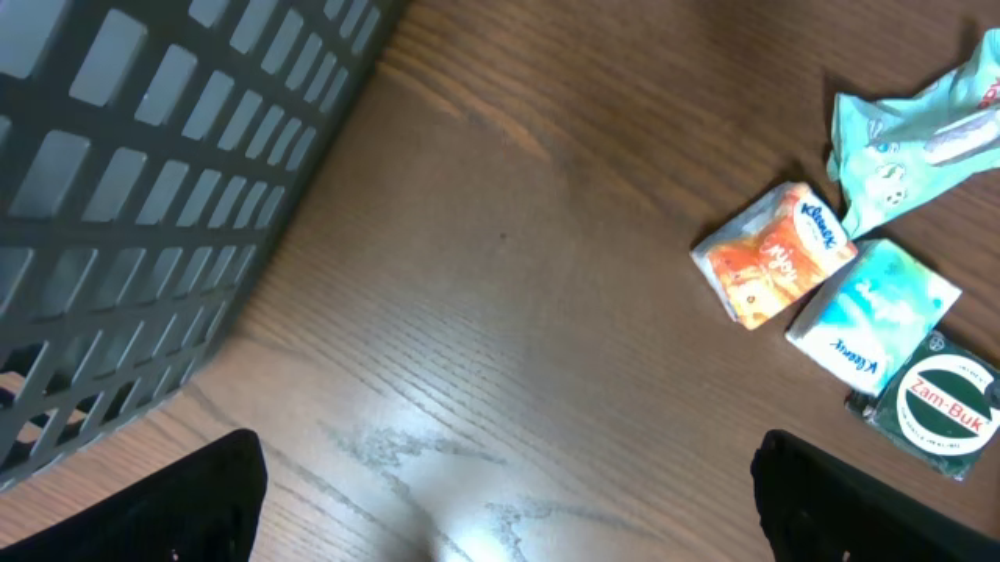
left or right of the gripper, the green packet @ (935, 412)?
right
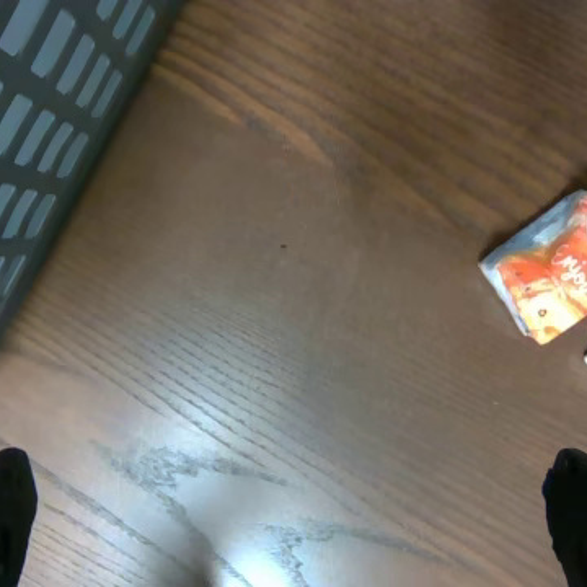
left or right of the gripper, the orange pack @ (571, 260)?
right
